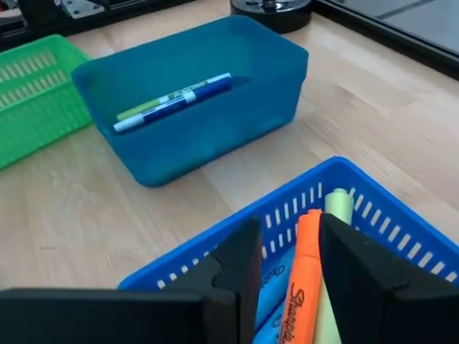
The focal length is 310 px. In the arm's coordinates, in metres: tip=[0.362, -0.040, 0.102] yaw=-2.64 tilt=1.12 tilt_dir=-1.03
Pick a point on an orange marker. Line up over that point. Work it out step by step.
Orange marker: at (306, 277)
Where the gripper would land: (290, 306)
Error right in the picture: about 0.009 m
Error up in the picture: about 0.013 m
Picture right, in the arm's axes = (cos(yaw), sin(yaw)) = (cos(-2.64), sin(-2.64)) = (-0.877, -0.481)
Picture up, in the arm's axes = (-sin(yaw), cos(yaw)) = (0.481, -0.877)
Move = error right * picture right + error up * picture up = 0.009 * (-0.877, -0.481) + 0.013 * (0.481, -0.877) = (-0.002, -0.016) m
New position = tip + move = (0.362, -0.040) + (-0.002, -0.016) = (0.360, -0.056) m
Distance to move = sqrt((-0.002)^2 + (-0.016)^2) = 0.016 m
Lined up already (within 0.02 m)? 0.016 < 0.02, so yes
